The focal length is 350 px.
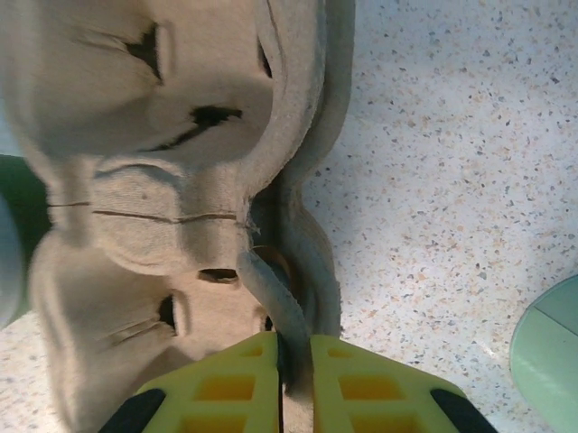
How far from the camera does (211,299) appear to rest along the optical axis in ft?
0.491

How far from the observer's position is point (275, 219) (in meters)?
0.117

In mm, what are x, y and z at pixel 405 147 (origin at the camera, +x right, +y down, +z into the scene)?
(67, -43, 206)

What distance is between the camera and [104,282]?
12.8 cm

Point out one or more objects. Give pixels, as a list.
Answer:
- pulp cup carrier (163,135)

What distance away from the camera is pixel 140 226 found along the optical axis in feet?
0.325

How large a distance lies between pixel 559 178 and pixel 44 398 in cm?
36.7

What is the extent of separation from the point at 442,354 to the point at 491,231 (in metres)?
0.084

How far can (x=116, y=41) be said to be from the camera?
0.121 m

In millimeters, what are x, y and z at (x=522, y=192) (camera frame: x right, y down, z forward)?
(136, -16, 206)

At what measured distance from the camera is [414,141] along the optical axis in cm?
20.5

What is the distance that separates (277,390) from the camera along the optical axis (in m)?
0.064

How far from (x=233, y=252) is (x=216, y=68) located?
74 mm

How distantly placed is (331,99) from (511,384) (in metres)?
0.229

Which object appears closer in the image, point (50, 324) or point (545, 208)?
point (50, 324)

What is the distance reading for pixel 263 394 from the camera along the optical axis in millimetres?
62

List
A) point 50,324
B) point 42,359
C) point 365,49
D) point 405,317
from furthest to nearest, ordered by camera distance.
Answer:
point 42,359 > point 405,317 > point 365,49 > point 50,324

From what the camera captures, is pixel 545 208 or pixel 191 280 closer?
pixel 191 280
